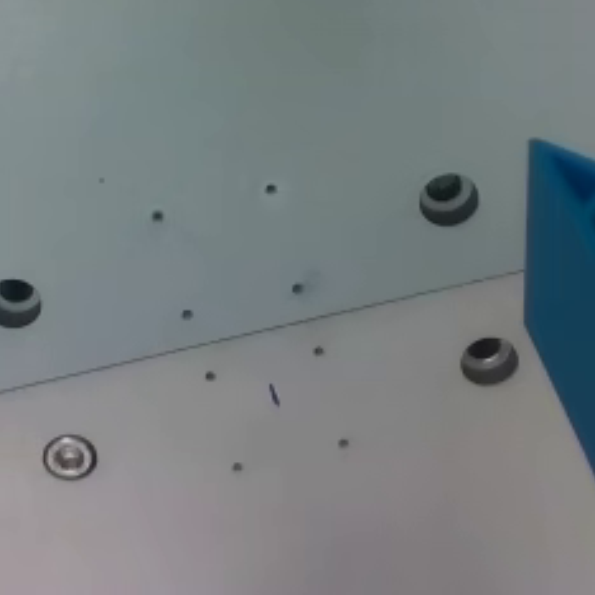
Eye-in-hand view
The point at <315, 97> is 0 millimetres above the table.
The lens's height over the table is 425 millimetres.
